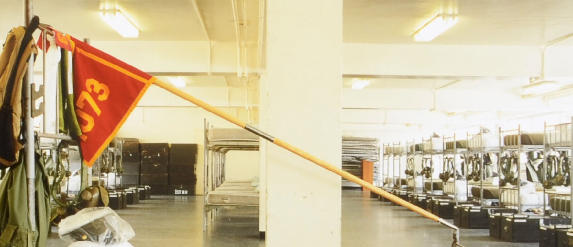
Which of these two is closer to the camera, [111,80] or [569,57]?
[111,80]

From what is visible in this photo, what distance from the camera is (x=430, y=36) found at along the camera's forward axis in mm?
9630

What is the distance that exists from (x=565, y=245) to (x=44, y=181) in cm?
794

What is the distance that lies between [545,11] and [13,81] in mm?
8784

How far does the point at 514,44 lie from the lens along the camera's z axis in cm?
1149

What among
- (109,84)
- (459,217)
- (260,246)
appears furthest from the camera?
(459,217)

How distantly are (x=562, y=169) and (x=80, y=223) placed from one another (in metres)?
9.88

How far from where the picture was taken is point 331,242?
152 inches

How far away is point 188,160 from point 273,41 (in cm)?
1779

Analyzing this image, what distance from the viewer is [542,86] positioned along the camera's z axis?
51.2 ft

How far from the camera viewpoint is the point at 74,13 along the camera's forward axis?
8.74 meters

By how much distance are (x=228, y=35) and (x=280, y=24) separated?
22.1 feet

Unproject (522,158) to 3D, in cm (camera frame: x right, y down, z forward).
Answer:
(890, 134, 1986)

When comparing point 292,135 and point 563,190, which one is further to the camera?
point 563,190

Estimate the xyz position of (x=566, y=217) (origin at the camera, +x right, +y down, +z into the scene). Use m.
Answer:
(5.61, 1.91, 10.59)

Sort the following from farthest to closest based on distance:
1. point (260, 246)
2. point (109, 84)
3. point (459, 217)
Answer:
point (459, 217), point (260, 246), point (109, 84)

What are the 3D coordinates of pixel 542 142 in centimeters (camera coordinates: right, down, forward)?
(546, 43, 1130)

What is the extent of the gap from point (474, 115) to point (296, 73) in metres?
21.0

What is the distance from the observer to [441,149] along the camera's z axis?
15.4 metres

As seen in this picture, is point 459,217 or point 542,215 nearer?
point 542,215

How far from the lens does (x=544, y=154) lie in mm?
9820

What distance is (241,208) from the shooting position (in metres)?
15.6

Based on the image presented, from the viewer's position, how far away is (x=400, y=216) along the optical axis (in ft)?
45.5
